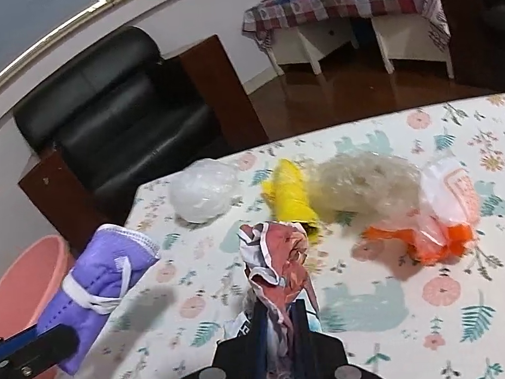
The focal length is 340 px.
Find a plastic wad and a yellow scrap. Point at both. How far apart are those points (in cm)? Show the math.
Plastic wad: pixel (204, 190), depth ~ 29.4 cm
Yellow scrap: pixel (291, 196), depth ~ 25.4 cm
Gap across the image ~ 7.7 cm
Depth gap = 29.4 - 25.4 = 4.0 cm
Distance = sqrt(gap across the image**2 + depth gap**2) = sqrt(7.7**2 + 4.0**2) = 8.7 cm
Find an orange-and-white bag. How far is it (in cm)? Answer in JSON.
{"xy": [439, 216], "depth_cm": 17.3}
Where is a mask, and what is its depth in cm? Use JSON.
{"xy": [102, 283], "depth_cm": 16.7}
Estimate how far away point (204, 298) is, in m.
0.255
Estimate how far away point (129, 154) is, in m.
1.120
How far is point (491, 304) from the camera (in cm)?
15.9
